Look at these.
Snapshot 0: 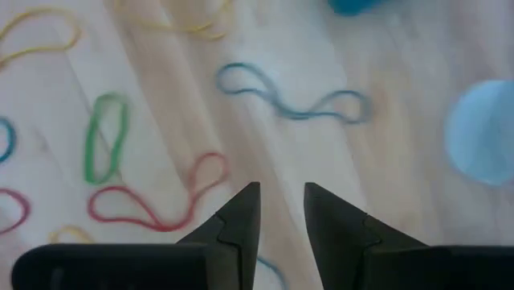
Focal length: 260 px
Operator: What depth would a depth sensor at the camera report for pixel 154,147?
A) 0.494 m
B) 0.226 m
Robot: B)
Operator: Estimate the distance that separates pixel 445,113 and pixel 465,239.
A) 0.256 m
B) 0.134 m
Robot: B)
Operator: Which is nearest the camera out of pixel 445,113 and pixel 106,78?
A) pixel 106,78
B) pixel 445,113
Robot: A)
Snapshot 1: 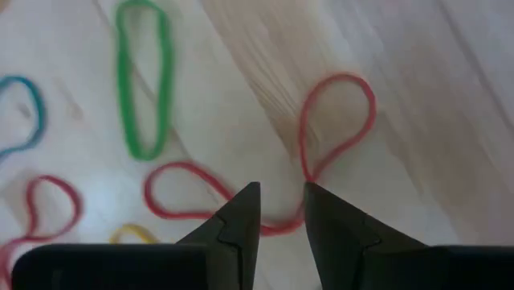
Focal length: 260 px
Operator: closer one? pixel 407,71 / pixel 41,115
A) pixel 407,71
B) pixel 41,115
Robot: A)
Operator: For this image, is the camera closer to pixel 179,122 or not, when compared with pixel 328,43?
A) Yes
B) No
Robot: B)
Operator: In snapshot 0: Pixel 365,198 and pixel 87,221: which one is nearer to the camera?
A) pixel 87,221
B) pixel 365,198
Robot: A)
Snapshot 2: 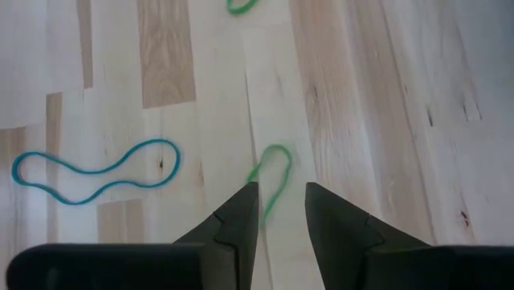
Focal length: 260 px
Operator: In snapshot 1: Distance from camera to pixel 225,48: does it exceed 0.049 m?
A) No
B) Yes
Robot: B)
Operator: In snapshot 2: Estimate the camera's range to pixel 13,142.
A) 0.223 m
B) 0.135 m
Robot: A)
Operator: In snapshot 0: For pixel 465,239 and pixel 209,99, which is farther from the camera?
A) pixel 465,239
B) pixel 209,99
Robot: A)
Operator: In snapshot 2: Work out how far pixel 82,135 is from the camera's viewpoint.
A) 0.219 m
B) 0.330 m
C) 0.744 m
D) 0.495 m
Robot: A)
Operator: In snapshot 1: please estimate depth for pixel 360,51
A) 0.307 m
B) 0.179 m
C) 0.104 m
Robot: C)
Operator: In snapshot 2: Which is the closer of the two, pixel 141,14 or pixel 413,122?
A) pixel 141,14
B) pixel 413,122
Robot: B)
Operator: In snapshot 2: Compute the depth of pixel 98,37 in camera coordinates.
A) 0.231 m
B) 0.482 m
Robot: A)
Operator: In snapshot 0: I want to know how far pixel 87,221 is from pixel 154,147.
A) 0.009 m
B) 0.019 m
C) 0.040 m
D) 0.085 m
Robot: D)
